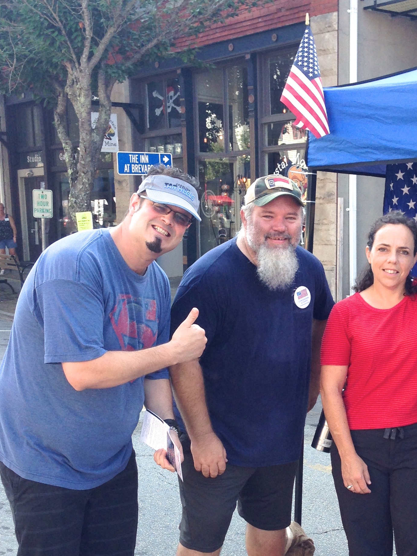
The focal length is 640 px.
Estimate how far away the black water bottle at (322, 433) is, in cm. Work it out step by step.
Opposite edges: (323, 409), (311, 447)
Physical span ~ 19.8 cm
Span in pixels = sqrt((323 - 311)**2 + (447 - 409)**2) = 40 px
Depth = focal length * physical span / span in pixels = 640 * 19.8 / 40 = 316.8 cm
